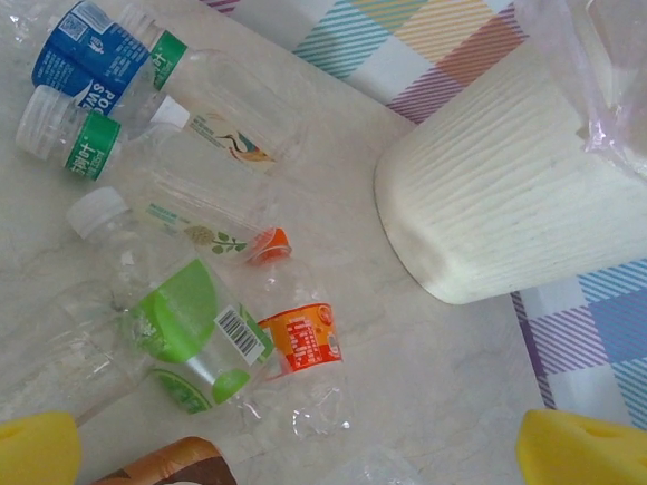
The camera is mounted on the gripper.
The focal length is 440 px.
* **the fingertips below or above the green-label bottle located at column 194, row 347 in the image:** below
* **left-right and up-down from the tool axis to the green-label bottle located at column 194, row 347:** left by 0.05 meters, then down by 0.07 meters
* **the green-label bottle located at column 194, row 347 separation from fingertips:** 0.15 meters
